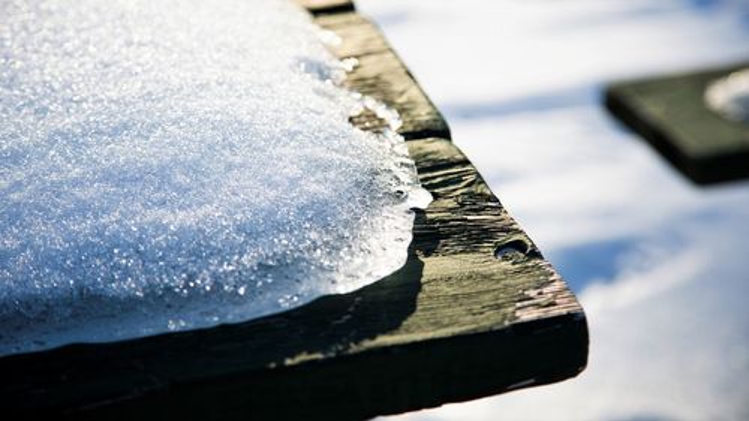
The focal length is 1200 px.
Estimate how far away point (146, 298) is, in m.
0.539
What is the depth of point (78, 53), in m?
0.703
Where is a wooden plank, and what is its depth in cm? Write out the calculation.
Location: (384, 78)
Edges: (333, 15), (445, 138)
Size in the image = √((445 - 333)² + (138 - 15)²) = 166 px
Physical size ≈ 10.0 cm
Depth = focal length × physical size / size in the image = 1200 × 10.0 / 166 = 72.3 cm
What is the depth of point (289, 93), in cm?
67.2
